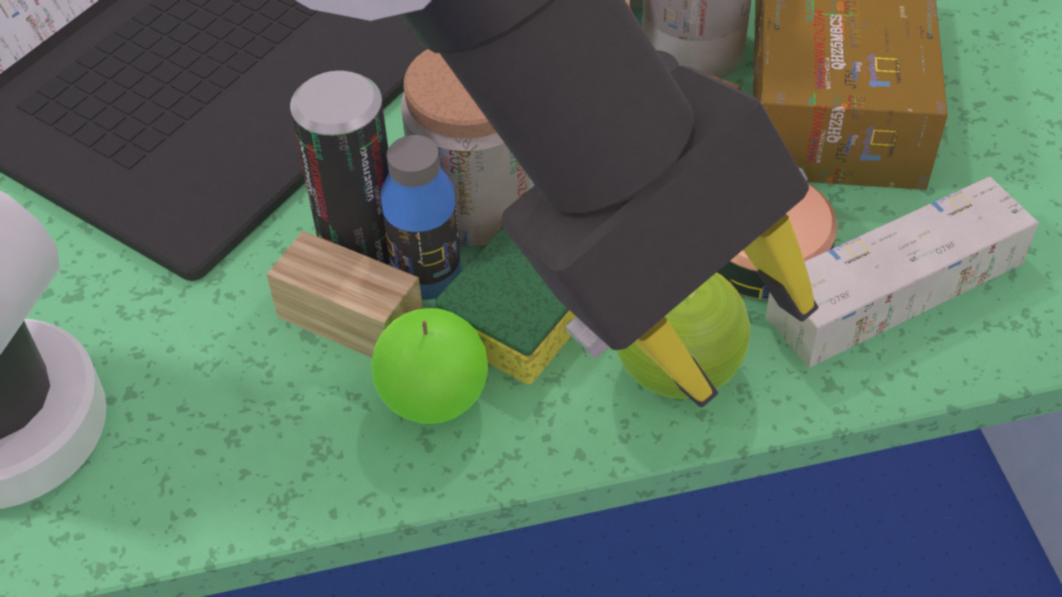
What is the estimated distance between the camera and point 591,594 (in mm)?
1761

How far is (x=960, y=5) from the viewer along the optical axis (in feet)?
3.519

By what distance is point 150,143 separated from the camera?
978 millimetres

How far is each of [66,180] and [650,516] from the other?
1.049m

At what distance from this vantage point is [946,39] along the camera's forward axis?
104.9 cm

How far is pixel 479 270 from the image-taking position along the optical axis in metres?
0.872

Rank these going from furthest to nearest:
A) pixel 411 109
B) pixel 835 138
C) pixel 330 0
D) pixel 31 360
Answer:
pixel 835 138, pixel 411 109, pixel 31 360, pixel 330 0

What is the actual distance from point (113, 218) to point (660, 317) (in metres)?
0.536

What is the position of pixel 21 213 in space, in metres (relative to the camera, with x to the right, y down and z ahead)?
(-0.267, -0.045, 0.749)

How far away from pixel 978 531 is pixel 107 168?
1256 millimetres

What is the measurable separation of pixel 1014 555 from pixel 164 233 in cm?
125.4

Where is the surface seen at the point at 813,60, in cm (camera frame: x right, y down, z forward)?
(18.5, -15.5, 93.3)

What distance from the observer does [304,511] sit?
808mm

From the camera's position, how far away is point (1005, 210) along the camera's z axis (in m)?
0.887

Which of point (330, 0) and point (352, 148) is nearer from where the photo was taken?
point (330, 0)

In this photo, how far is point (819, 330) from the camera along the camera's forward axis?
83.5cm

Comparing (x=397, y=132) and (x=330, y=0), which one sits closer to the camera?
(x=330, y=0)
